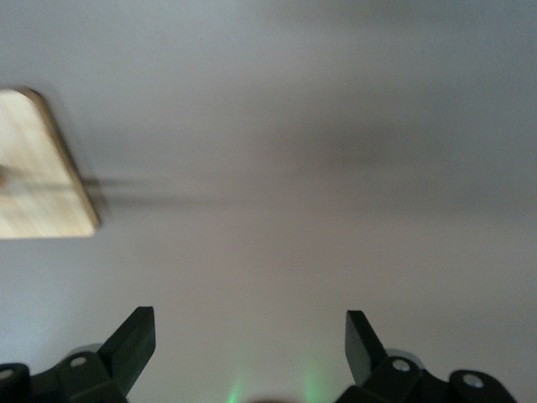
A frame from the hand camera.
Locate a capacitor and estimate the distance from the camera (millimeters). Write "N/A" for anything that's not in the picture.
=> N/A
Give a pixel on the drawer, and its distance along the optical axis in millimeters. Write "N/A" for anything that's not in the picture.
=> N/A
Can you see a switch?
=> no
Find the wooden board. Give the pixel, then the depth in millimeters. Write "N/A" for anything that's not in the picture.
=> 38,168, 317 mm
